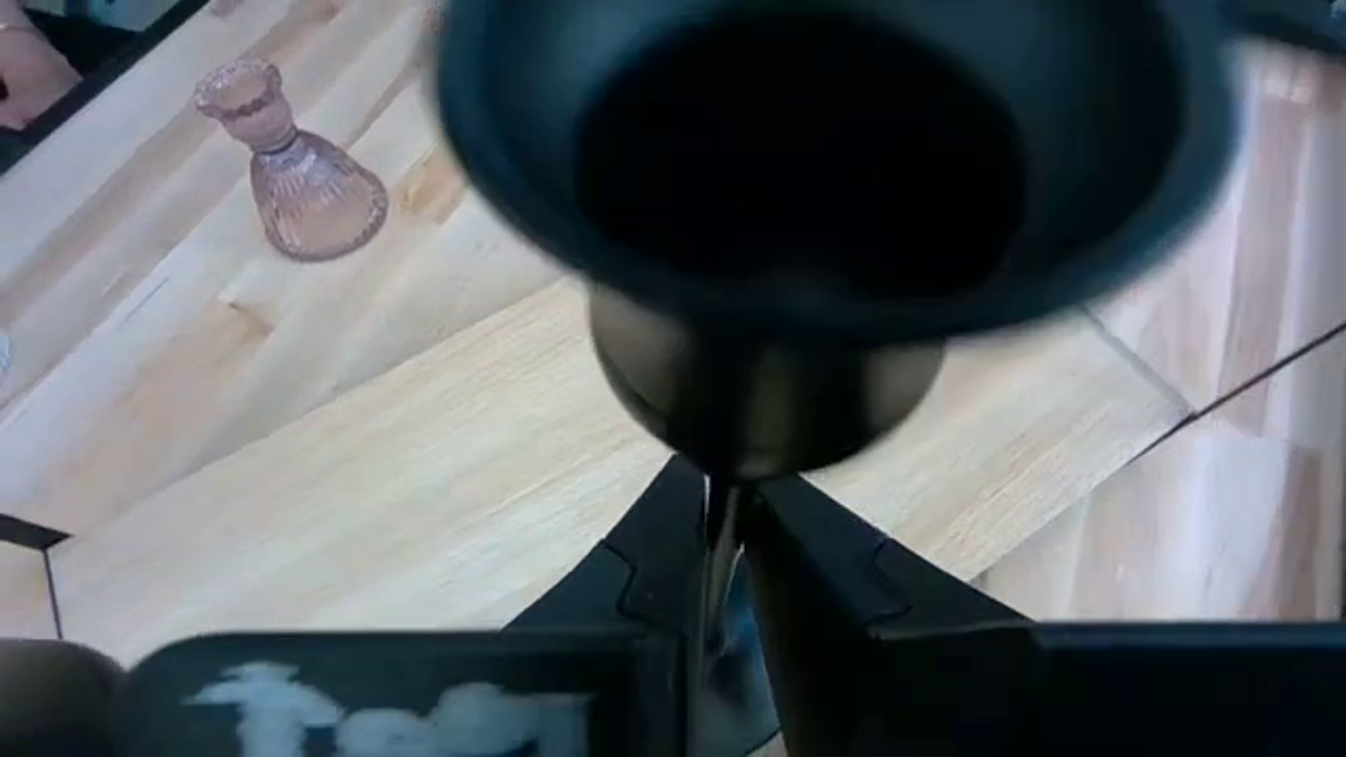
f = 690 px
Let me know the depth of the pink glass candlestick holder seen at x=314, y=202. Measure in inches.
approximately 14.0 inches

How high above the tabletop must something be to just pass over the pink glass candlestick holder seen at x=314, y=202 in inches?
approximately 1.7 inches

